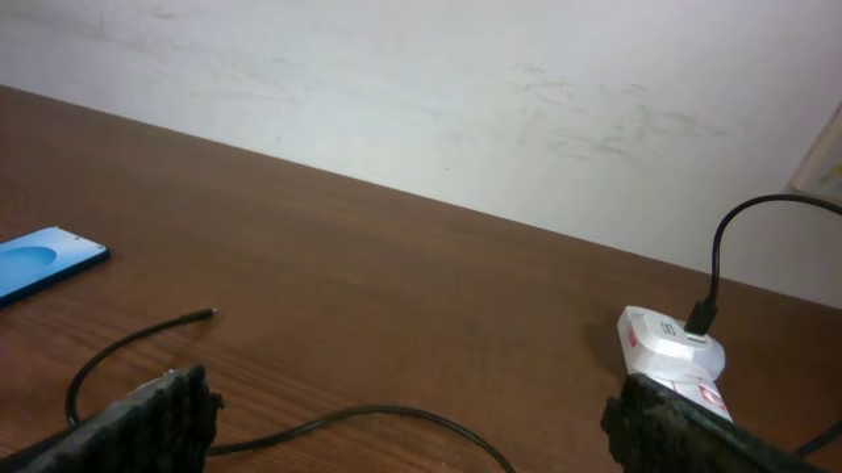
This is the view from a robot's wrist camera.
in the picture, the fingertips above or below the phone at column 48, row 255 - below
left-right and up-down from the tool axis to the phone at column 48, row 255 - 32.3 centimeters to the left; 9.8 centimeters down
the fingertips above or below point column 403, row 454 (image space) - above
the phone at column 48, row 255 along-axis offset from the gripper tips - 25.3 centimeters
